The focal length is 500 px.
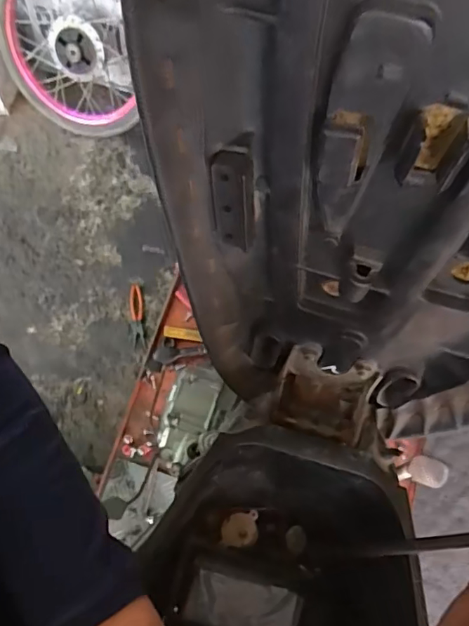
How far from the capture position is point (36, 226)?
1.657 meters

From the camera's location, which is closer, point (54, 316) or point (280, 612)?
point (280, 612)

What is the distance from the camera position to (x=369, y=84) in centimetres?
22.1

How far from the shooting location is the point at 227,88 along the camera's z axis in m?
0.233

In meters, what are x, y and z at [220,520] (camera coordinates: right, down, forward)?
(-0.013, 0.190, 0.431)

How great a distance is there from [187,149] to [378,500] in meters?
0.259

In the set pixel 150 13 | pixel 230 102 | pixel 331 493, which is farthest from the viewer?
pixel 331 493

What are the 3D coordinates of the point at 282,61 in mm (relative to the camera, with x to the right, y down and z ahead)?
(17, -98, 225)

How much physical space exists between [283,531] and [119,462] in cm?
62.7

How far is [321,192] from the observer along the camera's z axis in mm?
266

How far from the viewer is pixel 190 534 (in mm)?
393

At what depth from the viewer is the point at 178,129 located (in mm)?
225

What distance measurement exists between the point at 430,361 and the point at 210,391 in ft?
1.205

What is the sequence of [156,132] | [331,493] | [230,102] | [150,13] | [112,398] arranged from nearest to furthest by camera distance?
[150,13], [156,132], [230,102], [331,493], [112,398]

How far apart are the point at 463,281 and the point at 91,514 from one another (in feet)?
0.848

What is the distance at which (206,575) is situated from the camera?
16.98 inches

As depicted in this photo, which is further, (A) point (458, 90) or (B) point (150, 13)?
(A) point (458, 90)

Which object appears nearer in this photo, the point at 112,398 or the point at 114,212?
the point at 112,398

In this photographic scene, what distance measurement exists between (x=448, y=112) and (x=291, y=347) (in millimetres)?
185

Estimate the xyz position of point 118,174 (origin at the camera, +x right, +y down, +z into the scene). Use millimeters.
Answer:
(-392, -433, 1710)

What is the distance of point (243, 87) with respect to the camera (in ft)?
0.781

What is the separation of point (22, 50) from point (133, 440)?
4.388 feet

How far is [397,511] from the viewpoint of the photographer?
0.329 m
